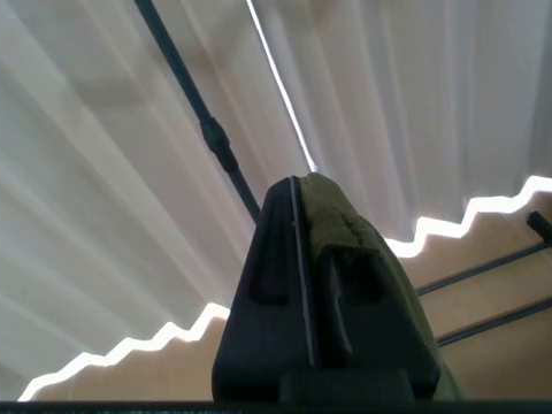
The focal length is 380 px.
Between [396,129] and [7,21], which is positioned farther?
[396,129]

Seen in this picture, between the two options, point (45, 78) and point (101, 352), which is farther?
point (101, 352)

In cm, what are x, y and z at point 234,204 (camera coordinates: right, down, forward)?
(-12.0, -0.9, 104.5)

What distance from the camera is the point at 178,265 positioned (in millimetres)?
1172

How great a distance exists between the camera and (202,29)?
74.4 cm

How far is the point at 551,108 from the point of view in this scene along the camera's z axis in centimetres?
107.8

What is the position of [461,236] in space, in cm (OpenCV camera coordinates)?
(64.1, 10.1, 129.3)

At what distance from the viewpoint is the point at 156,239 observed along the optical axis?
1.087 m

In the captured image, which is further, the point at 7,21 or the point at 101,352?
the point at 101,352

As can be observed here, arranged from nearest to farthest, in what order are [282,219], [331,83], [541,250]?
1. [282,219]
2. [331,83]
3. [541,250]

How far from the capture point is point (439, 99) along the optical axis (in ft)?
3.231

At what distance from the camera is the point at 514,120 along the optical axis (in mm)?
1078

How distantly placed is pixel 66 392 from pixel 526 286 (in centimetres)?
162.3

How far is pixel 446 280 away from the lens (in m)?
1.192

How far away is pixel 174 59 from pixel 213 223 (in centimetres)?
56.6

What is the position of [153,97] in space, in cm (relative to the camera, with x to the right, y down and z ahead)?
(-26.7, -23.9, 80.3)

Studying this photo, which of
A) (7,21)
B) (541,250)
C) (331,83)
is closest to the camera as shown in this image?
(7,21)

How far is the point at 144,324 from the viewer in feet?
4.323

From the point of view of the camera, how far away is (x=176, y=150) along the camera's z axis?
90.8 cm

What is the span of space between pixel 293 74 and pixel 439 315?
0.834 meters

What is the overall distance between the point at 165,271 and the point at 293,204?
3.640 ft

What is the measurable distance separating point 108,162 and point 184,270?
0.444 m

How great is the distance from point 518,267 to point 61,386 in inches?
65.56
